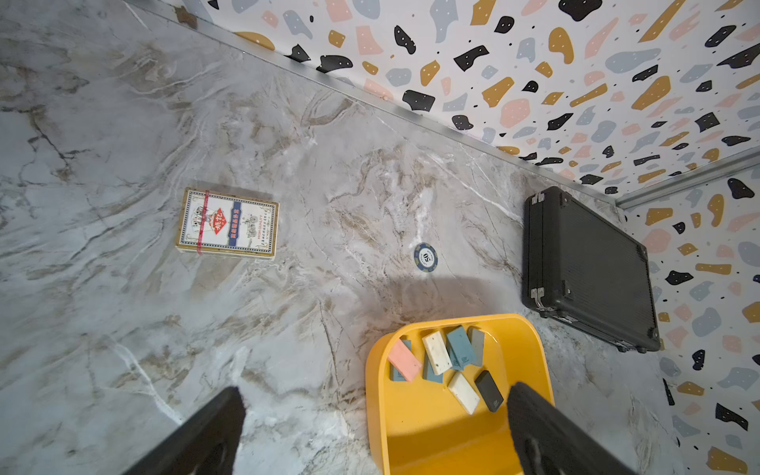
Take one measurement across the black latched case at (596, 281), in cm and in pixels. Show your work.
Real size ≈ 30.3 cm
Endpoints: (524, 234), (656, 321)
Apparent size = √((656 - 524)² + (321 - 234)²) = 158 px
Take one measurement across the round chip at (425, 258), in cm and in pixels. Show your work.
Real size ≈ 4.0 cm
Endpoints: (425, 243), (425, 272)
Apparent size = 272 - 243 = 29 px
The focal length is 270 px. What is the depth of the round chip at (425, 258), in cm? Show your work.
Distance from the camera = focal length · real size / apparent size = 270 · 4.0 / 29 = 37.2 cm
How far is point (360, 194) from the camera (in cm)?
36.7
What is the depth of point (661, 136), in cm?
51.2
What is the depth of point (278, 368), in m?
0.28
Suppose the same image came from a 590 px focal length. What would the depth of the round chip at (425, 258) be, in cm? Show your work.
Distance from the camera = focal length · real size / apparent size = 590 · 4.0 / 29 = 81.4 cm
